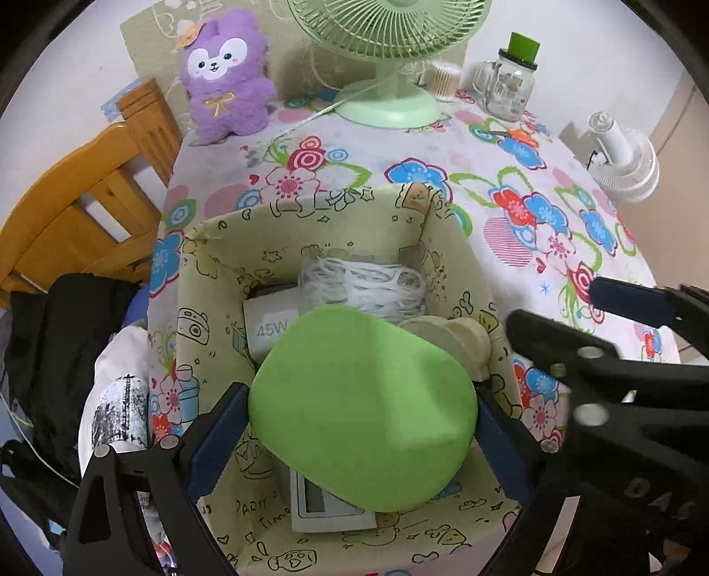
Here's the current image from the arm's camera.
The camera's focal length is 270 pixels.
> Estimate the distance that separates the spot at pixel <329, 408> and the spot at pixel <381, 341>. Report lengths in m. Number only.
0.034
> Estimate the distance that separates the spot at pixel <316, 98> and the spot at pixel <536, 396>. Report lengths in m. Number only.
0.535
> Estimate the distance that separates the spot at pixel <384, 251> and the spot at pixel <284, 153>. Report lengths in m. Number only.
0.229
